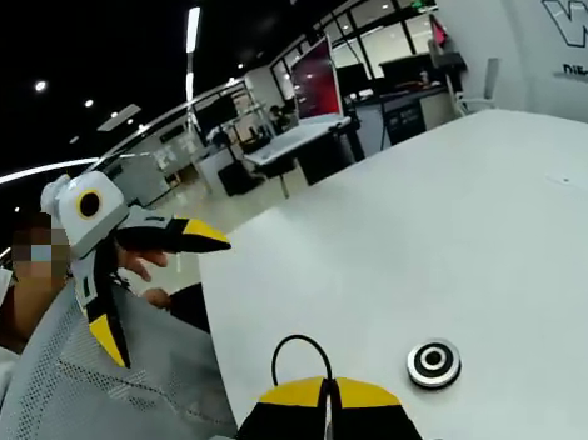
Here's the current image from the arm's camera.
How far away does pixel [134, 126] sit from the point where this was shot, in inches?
Estimated at 178.0 in.
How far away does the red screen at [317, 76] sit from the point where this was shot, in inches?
Estimated at 26.6 in.
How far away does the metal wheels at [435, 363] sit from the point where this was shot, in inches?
Estimated at 6.0 in.
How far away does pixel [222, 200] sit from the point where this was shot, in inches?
Estimated at 151.4 in.
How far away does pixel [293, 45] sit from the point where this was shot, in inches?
Estimated at 172.0 in.
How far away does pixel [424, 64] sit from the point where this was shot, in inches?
Estimated at 87.5 in.
